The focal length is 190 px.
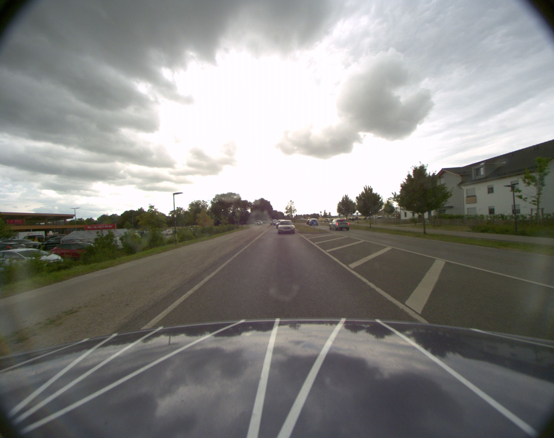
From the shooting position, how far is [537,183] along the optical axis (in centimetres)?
1808

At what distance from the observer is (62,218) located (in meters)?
68.4

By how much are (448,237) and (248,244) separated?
58.7ft

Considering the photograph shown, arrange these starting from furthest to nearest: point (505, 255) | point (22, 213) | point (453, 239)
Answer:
1. point (22, 213)
2. point (453, 239)
3. point (505, 255)

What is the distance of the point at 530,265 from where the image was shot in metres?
6.23

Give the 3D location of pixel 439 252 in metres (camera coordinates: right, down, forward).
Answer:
(7.23, 1.38, 8.69)

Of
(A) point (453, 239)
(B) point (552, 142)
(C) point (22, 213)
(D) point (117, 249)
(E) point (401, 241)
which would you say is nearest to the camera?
(E) point (401, 241)

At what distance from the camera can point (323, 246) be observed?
1143cm

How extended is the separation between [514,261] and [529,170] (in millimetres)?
25945

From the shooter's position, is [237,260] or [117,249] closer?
[237,260]

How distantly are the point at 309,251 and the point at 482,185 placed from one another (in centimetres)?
3308

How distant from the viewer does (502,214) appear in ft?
82.3

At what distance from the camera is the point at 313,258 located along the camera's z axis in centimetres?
795

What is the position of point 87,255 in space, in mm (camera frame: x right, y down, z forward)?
(-12909, 2301, 13186)

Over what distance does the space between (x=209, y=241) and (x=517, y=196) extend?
36.0m

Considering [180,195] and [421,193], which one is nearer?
[180,195]

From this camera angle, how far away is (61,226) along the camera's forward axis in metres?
61.1

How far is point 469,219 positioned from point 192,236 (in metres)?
35.6

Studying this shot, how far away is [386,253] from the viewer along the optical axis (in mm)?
8649

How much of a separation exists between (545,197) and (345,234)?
23687mm

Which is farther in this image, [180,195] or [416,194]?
[416,194]

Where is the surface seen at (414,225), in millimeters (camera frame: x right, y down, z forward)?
(22635, 684, 32382)

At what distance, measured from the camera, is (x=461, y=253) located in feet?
27.2
